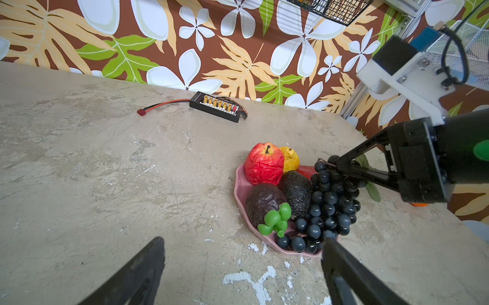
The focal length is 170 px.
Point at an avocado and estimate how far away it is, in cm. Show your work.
Pixel: (294, 185)
Endpoints: (289, 171), (305, 212)
Size in the image = √((305 - 289)² + (212 - 171)²) = 44 px
True size ≈ 6.6 cm
Depth = focal length × true size / size in the image = 170 × 6.6 / 44 = 25.5 cm
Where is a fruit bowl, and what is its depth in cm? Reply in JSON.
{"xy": [243, 186], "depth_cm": 30.2}
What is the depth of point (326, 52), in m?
0.623
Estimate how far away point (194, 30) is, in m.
0.473
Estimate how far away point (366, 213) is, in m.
0.363
